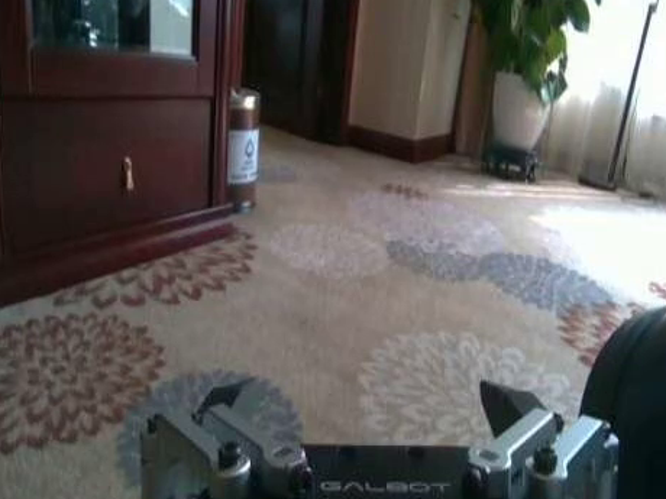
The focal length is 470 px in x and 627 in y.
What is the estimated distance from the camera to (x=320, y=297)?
102.1 cm

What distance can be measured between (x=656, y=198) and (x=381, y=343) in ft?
7.987

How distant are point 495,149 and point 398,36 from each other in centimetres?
70.2

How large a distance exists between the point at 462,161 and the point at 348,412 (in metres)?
2.220

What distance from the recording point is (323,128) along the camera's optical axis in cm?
261.9

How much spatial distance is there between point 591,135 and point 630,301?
1.911m

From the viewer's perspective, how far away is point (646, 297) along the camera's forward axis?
4.175 feet

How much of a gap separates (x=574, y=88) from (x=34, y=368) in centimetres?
306.3

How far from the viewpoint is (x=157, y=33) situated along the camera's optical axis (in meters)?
0.997

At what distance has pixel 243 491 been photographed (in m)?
0.115

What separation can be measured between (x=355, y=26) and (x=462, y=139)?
35.35 inches

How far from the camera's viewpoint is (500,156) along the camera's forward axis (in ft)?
8.312

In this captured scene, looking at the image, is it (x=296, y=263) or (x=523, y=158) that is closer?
(x=296, y=263)

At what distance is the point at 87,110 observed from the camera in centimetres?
90.2

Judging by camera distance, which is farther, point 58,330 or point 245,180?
point 245,180

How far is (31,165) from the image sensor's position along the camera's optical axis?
0.841 meters

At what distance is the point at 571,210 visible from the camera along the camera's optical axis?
6.729ft

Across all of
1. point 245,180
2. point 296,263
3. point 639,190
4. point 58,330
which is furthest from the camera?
point 639,190

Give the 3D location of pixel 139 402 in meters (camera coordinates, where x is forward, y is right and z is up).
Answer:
(0.674, -0.272, -0.162)

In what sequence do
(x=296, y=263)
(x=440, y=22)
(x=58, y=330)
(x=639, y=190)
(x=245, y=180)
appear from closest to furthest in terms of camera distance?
(x=58, y=330), (x=296, y=263), (x=245, y=180), (x=440, y=22), (x=639, y=190)

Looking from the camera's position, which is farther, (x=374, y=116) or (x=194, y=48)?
(x=374, y=116)

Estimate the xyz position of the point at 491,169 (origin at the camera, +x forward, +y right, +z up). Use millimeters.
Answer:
(2582, 883, 333)

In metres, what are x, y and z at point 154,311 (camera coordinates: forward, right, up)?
(0.883, -0.330, -0.086)
